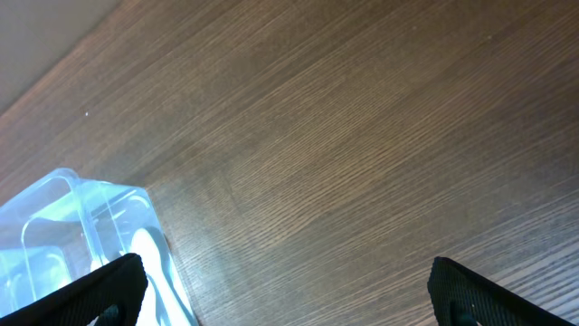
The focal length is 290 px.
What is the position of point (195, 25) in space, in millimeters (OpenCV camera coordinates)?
(-112, -167, 359)

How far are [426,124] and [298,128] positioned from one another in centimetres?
12.2

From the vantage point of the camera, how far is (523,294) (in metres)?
0.233

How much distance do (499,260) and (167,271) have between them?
0.321 meters

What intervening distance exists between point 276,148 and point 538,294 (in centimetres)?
25.4

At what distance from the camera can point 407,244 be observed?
0.859 ft

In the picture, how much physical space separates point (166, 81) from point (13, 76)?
0.804 ft

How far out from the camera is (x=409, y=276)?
0.258m

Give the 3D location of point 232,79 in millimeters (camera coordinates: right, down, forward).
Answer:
(-63, -94, 334)

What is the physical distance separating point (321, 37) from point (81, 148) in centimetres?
33.8

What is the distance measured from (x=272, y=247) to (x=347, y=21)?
24.6cm

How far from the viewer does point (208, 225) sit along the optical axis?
12.57 inches

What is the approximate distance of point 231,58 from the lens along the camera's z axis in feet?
1.110

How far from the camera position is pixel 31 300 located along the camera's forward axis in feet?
1.223

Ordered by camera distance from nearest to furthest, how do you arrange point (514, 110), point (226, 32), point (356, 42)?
point (514, 110) < point (356, 42) < point (226, 32)

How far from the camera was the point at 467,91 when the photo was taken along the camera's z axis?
0.865 feet

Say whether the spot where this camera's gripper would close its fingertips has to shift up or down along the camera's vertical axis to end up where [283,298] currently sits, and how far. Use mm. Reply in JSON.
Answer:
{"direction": "down", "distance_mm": 99}

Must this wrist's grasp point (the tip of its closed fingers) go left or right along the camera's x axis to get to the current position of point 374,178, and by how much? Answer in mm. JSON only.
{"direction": "right", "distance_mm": 82}

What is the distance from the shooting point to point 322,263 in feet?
0.921

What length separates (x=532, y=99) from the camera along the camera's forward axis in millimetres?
248

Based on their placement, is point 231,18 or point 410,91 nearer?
point 410,91

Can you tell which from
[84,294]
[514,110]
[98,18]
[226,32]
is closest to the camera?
[84,294]

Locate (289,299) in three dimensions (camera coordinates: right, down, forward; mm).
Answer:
(2, 134, 285)

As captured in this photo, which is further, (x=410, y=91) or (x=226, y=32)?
(x=226, y=32)

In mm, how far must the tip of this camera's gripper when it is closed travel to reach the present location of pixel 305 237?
198

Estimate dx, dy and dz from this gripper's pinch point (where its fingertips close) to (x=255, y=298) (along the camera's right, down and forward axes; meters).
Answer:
(-0.031, 0.102, 0.199)
